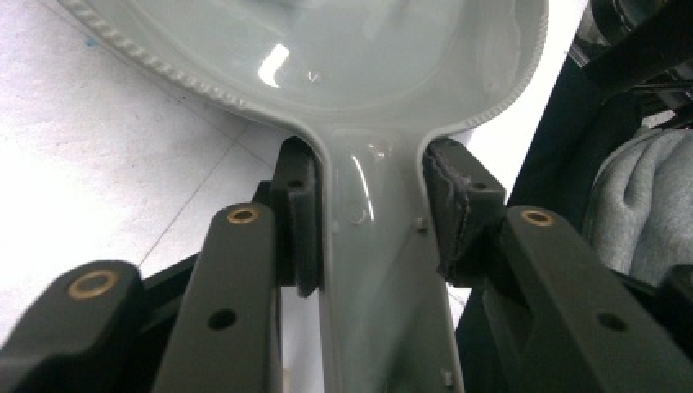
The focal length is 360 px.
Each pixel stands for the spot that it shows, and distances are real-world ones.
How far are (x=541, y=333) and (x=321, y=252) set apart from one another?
0.050 m

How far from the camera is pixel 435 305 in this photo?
0.281 ft

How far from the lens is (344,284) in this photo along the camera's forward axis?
8.7cm

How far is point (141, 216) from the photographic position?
0.104m

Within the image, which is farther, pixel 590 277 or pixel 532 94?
pixel 532 94

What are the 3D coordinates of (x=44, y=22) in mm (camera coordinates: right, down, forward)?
(-87, -50, 101)

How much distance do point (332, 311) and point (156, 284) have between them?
0.127ft

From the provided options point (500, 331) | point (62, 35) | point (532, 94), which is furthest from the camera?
point (532, 94)

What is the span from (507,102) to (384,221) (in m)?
0.069

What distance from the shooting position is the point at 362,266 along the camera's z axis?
0.294 ft

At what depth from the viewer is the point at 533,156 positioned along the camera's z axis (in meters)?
0.307

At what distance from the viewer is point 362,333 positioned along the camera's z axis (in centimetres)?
8.4

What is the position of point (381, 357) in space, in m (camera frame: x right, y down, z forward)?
(0.008, 0.037, 0.082)

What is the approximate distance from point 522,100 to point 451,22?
5.5 cm

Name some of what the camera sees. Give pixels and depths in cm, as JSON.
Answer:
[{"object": "plate", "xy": [162, 66], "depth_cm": 8.2}]

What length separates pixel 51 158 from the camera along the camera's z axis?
98mm

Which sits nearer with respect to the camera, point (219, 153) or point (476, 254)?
point (476, 254)

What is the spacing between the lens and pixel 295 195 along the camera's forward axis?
0.081 meters
